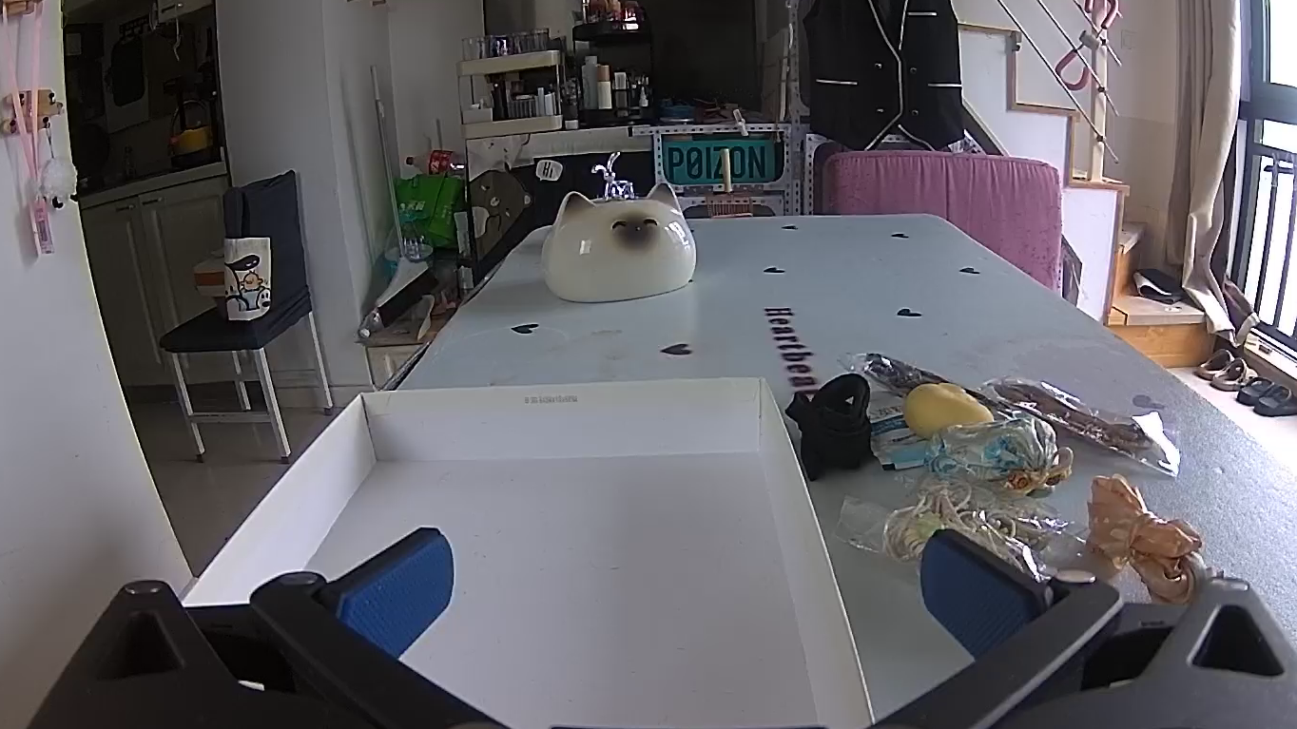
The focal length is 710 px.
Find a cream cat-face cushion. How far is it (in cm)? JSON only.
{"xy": [606, 248], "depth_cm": 76.8}
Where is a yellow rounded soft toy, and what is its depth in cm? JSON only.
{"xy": [934, 407], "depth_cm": 42.5}
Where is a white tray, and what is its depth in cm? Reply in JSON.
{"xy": [643, 570], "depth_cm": 35.1}
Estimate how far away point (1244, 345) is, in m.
2.197
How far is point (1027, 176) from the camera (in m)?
1.879
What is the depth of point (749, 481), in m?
0.425
